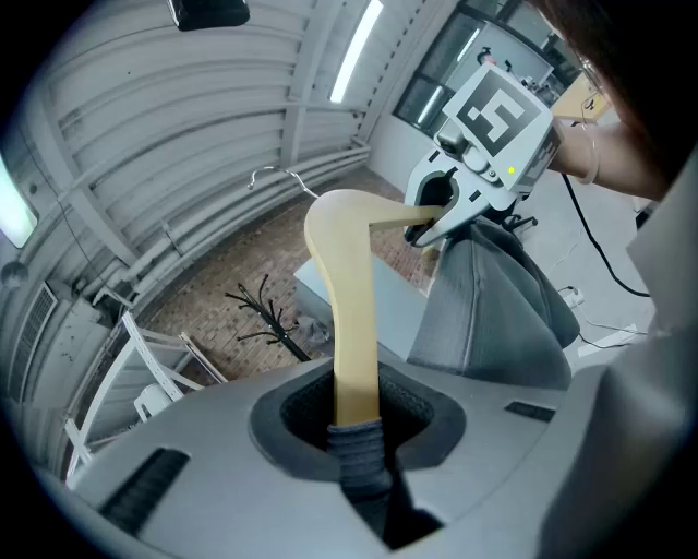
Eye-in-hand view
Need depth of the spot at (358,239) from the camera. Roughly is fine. 4in
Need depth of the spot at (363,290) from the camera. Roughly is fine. 4in
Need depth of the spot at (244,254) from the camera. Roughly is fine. 57in
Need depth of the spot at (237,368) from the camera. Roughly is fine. 41in
